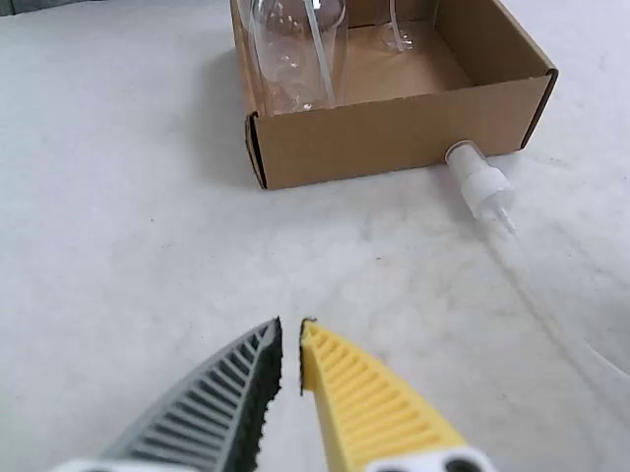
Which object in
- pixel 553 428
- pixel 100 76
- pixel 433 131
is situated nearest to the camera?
pixel 553 428

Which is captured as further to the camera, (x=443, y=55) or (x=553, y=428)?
(x=443, y=55)

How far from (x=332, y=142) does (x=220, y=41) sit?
0.178 meters

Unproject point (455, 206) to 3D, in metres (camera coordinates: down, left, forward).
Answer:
(-0.017, -0.076, 0.242)

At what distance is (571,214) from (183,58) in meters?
0.287

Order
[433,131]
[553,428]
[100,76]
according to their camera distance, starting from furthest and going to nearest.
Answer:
1. [100,76]
2. [433,131]
3. [553,428]

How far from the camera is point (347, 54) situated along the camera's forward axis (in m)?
0.343

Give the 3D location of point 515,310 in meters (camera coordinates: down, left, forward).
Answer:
(0.033, -0.091, 0.204)

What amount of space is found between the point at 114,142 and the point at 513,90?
9.41 inches

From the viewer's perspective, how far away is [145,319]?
213 millimetres

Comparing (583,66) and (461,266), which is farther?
(583,66)

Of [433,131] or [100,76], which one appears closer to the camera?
[433,131]

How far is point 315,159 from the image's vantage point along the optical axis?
0.791 ft

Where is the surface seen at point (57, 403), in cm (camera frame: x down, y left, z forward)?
(7.2, 11.1, 19.2)

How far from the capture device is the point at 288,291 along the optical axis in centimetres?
21.6

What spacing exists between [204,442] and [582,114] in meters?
0.300

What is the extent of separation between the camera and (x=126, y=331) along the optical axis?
0.209m

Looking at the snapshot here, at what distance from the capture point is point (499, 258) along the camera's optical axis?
22.0 centimetres

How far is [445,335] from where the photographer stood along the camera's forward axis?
19.9cm

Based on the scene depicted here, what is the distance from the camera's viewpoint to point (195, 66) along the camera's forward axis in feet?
1.095

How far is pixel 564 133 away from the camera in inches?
10.74

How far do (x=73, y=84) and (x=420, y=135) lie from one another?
0.258 metres

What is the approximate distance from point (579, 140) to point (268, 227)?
0.195 metres
